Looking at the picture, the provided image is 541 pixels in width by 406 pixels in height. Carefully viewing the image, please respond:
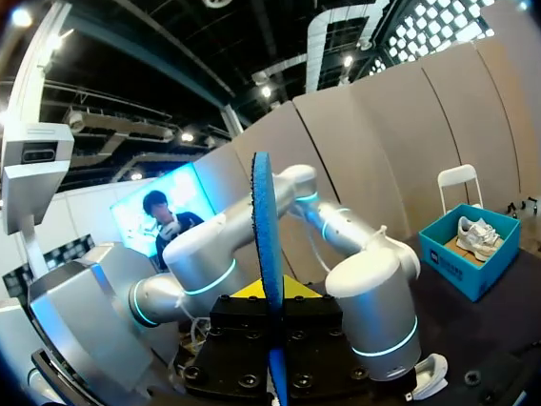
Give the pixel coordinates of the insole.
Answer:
[261, 226]

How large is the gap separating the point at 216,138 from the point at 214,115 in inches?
33.12

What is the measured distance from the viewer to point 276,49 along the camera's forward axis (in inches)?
158.26

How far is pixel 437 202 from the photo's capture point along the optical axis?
151.9 centimetres

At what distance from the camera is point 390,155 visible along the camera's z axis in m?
1.626

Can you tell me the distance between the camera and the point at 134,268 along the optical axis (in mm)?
429

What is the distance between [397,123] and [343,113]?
55.0cm

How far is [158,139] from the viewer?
4.874 m

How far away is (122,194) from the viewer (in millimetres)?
2586

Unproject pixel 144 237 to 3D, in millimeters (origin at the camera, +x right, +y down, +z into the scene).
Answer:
(-1251, 342, 1683)

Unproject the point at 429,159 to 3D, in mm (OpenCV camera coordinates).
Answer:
(1531, -423, 1464)

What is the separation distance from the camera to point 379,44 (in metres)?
3.746

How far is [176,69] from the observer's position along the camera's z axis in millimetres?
3302

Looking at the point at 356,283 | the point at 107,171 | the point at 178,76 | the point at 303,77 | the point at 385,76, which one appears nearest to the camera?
the point at 356,283

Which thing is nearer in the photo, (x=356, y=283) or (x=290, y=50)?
(x=356, y=283)

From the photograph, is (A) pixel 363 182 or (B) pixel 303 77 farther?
(B) pixel 303 77

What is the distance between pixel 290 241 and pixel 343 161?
946 mm

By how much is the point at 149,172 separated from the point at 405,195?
601.7 centimetres
